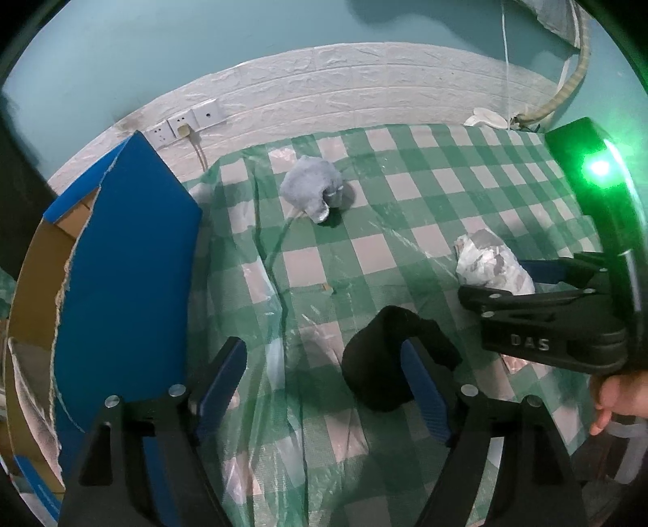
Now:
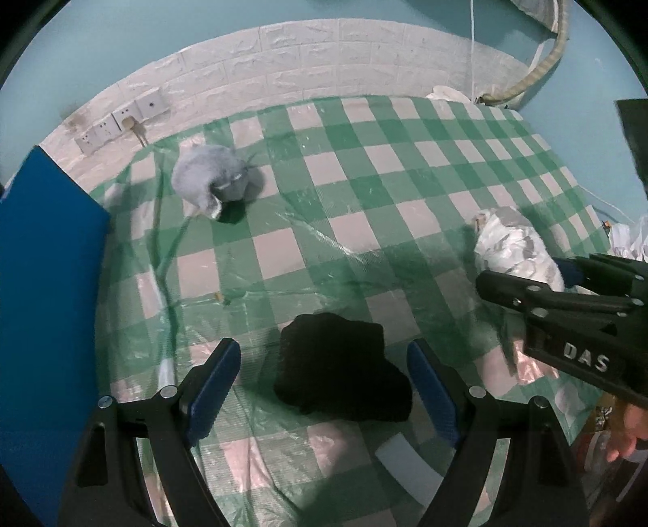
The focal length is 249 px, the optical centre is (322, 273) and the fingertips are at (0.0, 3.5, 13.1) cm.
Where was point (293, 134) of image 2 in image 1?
[374, 155]
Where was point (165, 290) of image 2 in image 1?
[273, 279]
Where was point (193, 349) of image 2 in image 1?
[302, 331]
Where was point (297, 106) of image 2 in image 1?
[374, 130]
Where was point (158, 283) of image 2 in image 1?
[267, 273]
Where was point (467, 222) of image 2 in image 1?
[515, 236]
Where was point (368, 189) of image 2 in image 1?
[438, 205]
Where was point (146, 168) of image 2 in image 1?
[237, 172]
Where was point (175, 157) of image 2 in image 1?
[266, 165]
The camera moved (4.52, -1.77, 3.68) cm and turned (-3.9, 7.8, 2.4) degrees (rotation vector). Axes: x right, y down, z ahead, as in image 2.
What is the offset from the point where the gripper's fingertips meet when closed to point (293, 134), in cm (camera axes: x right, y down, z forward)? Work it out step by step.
In image 1: (374, 155)
Lens distortion: too large to triangulate
Depth ≈ 21.2 cm
Right of the camera ≈ -2.8 cm
Down from the camera ≈ -13.3 cm
Offset = (right, down, depth) - fingertips = (-2.8, -13.3, 21.2) - (0.0, 3.5, 13.1) = (-2.8, -16.8, 8.1) cm
Would the fingertips close on that exact spot? no
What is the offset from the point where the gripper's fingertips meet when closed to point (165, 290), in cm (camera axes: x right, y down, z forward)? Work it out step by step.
In image 1: (273, 279)
Lens distortion: too large to triangulate
Depth ≈ 14.8 cm
Right of the camera ≈ -10.9 cm
Down from the camera ≈ 1.2 cm
Offset = (right, down, depth) - fingertips = (-10.9, 1.2, 14.8) - (0.0, 3.5, 13.1) = (-10.9, -2.3, 1.7) cm
Would the fingertips close on that exact spot? no
